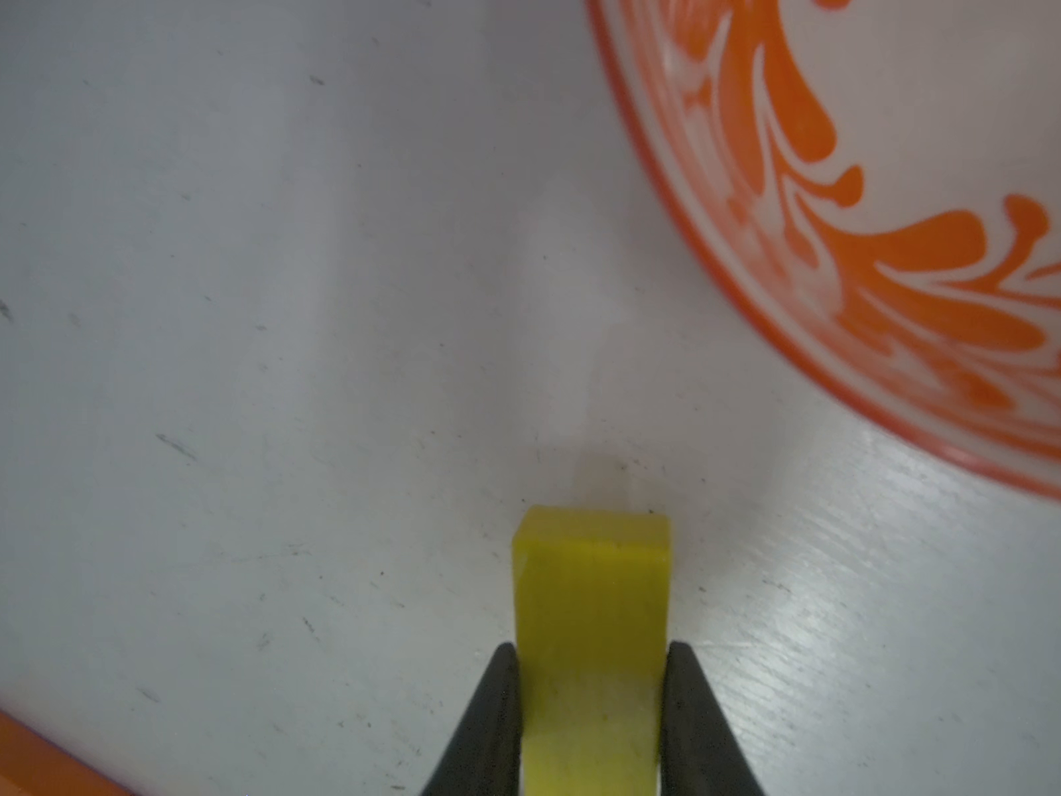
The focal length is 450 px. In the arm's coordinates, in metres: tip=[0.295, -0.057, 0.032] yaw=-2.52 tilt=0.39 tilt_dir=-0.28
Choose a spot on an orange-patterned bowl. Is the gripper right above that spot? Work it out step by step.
Orange-patterned bowl: at (935, 242)
Going straight down, the gripper lands at: (582, 667)
Gap right in the picture ≈ 0.062 m
Gap up in the picture ≈ 0.081 m
Picture right, in the arm's axes = (cos(yaw), sin(yaw)) = (cos(-2.52), sin(-2.52)) = (-0.813, -0.582)
Picture up, in the arm's axes = (-sin(yaw), cos(yaw)) = (0.582, -0.813)
Move = gap right · picture right + gap up · picture up = 0.062 · (-0.813, -0.582) + 0.081 · (0.582, -0.813) = (-0.003, -0.102) m
Target = tip + move = (0.295, -0.057) + (-0.003, -0.102) = (0.292, -0.159) m
Distance to move = √((-0.003)² + (-0.102)²) = 0.102 m
Lined up (within 0.02 m)? 0.102 ≥ 0.02, so no
